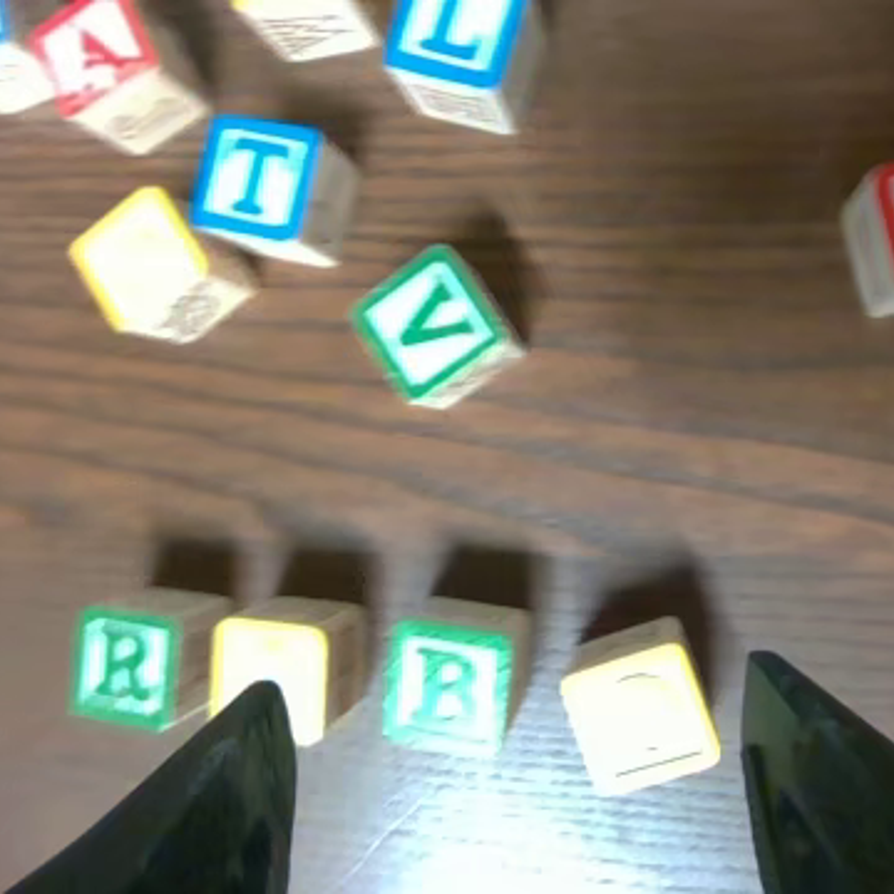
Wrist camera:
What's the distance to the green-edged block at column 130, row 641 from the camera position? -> 8.5 in, roughly.
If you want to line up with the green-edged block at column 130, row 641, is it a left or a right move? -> Should be left.
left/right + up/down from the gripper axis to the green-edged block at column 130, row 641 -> Move the gripper 3.9 in left and 2.6 in down.
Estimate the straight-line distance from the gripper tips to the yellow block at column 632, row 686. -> The gap is 4.0 in.
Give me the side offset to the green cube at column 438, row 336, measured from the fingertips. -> For the green cube at column 438, row 336: 0.6 in left.
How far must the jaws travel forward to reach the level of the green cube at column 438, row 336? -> It's 4.7 in.
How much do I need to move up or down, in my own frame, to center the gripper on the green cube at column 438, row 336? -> 0.5 in up relative to the gripper axis.
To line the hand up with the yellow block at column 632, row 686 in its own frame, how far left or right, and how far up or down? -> In the gripper's frame, pointing the fingers straight at the yellow block at column 632, row 686 calls for a shift of 1.3 in right and 2.3 in down.
